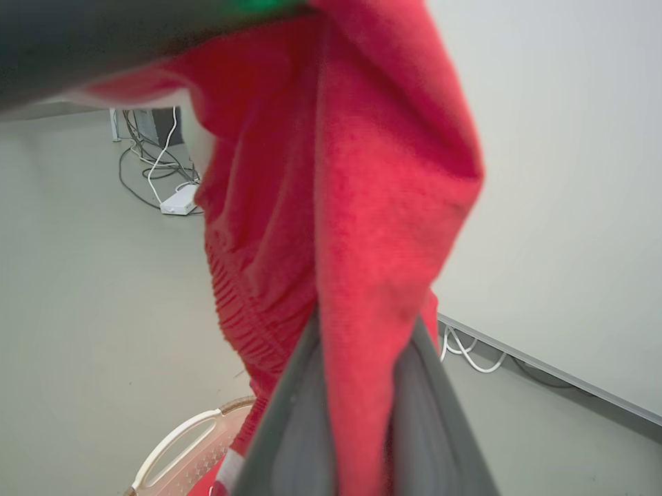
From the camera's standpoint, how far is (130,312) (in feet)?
2.647

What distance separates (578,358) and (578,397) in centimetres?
14.1

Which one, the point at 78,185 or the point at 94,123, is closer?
the point at 78,185

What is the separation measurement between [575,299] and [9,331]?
111.5 cm

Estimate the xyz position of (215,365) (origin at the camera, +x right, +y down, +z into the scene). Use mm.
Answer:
(-226, 231, 688)

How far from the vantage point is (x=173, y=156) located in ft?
5.279

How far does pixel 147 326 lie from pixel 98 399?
0.174 m

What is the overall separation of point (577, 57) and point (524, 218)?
23.8 centimetres

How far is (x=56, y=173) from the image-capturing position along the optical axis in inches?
56.44

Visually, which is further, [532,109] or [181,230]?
[181,230]

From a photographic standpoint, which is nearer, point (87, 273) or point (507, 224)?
point (507, 224)

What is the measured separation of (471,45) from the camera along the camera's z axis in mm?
474

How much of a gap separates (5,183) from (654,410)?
2.053 m

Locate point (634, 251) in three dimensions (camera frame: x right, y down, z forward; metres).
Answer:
(0.444, 0.006, 0.439)

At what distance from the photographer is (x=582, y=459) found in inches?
20.71

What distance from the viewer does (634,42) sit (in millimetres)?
355

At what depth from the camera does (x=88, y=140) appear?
176.0 centimetres

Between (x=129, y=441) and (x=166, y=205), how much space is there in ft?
2.700

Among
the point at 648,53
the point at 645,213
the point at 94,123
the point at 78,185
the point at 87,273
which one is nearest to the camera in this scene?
the point at 648,53

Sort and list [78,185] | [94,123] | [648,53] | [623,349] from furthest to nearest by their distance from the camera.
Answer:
1. [94,123]
2. [78,185]
3. [623,349]
4. [648,53]

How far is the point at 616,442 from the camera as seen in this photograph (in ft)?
1.791

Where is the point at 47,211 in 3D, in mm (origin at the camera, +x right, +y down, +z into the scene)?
(-932, -119, 1177)

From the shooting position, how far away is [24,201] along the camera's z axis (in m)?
1.235
